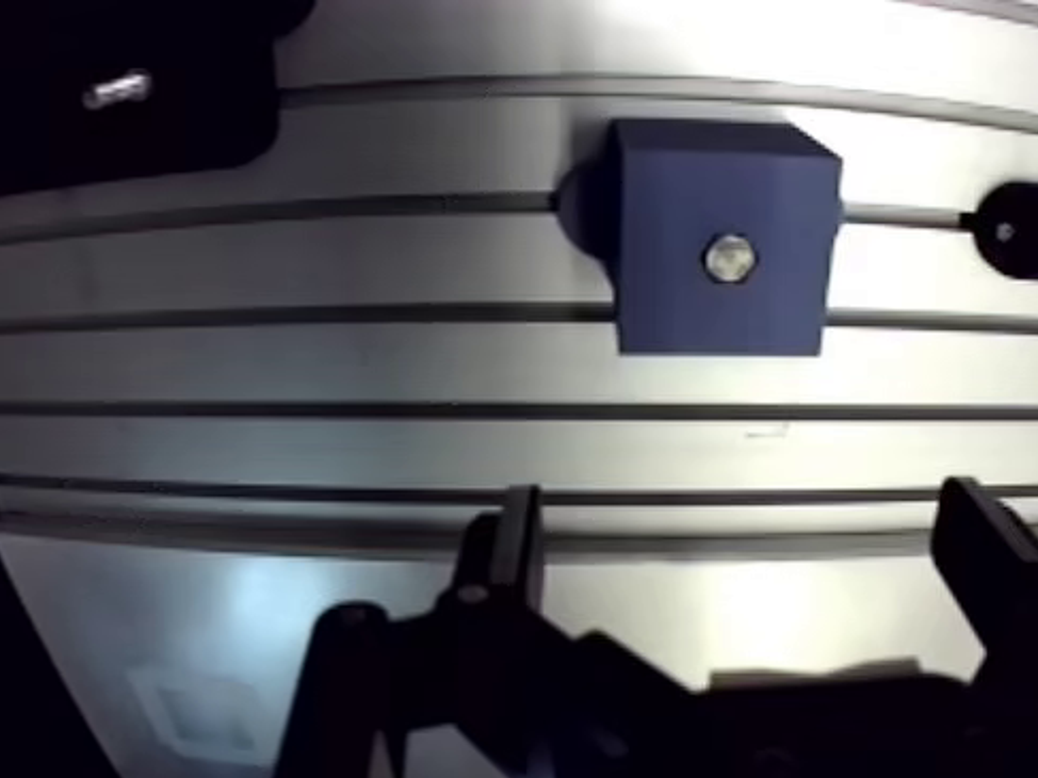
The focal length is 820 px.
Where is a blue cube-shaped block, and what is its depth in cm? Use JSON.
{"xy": [725, 182], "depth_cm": 26.1}
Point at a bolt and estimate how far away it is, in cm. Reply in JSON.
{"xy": [730, 261], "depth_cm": 27.3}
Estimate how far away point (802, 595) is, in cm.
43.0
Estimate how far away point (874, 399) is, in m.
0.382
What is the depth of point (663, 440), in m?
0.392
